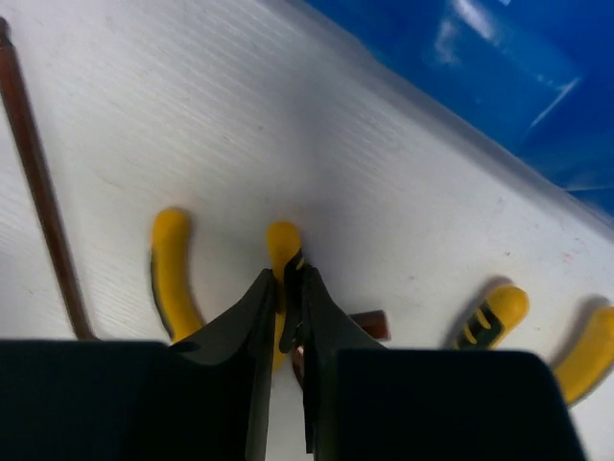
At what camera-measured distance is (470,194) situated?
124 millimetres

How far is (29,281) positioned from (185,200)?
9.0 cm

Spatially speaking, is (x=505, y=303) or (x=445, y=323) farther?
(x=445, y=323)

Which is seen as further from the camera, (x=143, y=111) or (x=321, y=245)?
(x=321, y=245)

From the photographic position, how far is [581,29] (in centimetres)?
9.6

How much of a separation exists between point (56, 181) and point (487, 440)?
155 millimetres

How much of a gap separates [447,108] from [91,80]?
11.0 centimetres

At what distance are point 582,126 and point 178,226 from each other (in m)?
0.134

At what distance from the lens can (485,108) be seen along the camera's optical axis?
0.110 metres

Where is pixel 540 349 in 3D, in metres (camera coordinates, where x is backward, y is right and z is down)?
(-0.158, 0.099, 0.048)

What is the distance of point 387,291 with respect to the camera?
14.9cm

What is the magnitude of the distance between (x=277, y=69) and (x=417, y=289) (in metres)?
0.095

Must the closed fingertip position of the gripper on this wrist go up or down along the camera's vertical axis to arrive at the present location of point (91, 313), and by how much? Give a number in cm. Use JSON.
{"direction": "down", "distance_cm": 1.9}

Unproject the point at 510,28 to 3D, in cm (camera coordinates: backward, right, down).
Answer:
(-9.9, 5.4, -5.5)

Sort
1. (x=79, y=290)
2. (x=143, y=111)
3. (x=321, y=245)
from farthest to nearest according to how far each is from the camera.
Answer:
1. (x=79, y=290)
2. (x=321, y=245)
3. (x=143, y=111)

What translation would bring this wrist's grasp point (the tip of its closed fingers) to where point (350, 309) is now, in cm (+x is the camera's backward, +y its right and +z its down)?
(-0.6, 2.4, 1.4)

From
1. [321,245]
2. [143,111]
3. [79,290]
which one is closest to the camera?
[143,111]

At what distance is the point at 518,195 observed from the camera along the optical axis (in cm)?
12.3

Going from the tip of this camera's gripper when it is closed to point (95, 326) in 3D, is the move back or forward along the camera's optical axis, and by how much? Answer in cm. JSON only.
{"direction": "forward", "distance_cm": 2.6}

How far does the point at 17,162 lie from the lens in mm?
133

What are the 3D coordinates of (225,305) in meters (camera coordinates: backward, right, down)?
(-0.161, -0.035, 0.030)

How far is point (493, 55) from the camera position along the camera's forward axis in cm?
10.2

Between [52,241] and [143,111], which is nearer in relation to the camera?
[143,111]

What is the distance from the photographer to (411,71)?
0.106 metres

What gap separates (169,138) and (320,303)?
73 mm

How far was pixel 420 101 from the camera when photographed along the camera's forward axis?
111mm

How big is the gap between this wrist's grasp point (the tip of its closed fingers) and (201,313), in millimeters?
46
